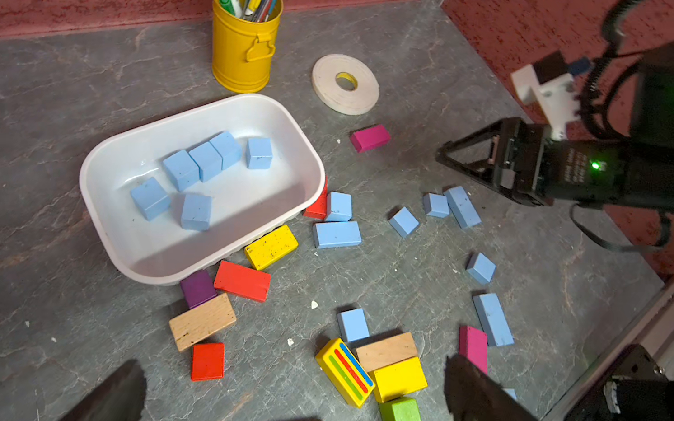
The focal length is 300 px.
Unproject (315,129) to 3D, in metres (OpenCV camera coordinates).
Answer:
(-0.037, -0.120, 0.477)

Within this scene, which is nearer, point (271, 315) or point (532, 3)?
point (271, 315)

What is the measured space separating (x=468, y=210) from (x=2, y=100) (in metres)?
0.650

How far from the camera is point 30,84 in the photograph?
13.29 inches

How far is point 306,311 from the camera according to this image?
363mm

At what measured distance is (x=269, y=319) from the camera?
0.343 metres

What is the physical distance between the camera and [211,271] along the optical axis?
0.335m

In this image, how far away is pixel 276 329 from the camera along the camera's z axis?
1.122ft

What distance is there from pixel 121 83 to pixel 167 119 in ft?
0.486

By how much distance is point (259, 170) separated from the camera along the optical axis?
408 mm

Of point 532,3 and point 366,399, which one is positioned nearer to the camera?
point 366,399

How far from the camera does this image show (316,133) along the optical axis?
0.474 meters

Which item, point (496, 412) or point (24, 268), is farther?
point (24, 268)

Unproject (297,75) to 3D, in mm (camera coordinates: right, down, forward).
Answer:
(-69, -216, 510)

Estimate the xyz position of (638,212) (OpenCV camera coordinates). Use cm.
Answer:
(54.8, 0.1, 64.7)

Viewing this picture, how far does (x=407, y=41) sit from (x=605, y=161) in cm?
46.3

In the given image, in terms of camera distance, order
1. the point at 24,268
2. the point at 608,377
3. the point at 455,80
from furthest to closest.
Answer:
1. the point at 455,80
2. the point at 608,377
3. the point at 24,268

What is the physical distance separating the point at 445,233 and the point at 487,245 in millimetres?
72

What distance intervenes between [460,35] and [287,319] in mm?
711

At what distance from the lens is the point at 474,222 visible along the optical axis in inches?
19.57

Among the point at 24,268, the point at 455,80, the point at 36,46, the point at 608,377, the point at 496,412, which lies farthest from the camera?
the point at 455,80

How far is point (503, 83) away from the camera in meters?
0.755

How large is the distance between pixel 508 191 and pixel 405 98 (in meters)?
0.272
